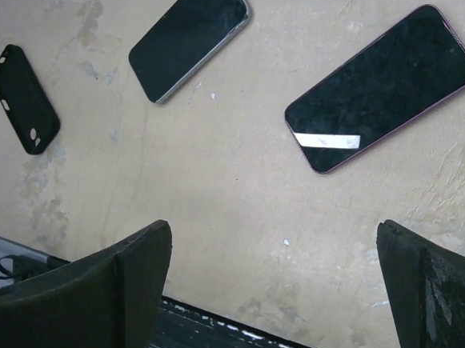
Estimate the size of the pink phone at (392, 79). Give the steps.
Real span ≈ 14.4 cm
Edge pixels: (299, 145), (456, 36)
Span in pixels = √((456 − 299)² + (145 − 36)²) = 191 px
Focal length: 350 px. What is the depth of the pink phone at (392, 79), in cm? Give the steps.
Distance = focal length × real span / span in pixels = 350 × 14.4 / 191 = 26.4 cm
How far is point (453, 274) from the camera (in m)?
0.088
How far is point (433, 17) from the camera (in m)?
0.254
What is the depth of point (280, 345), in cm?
34.2
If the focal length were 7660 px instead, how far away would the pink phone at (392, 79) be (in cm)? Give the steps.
Distance = focal length × real span / span in pixels = 7660 × 14.4 / 191 = 577.5 cm
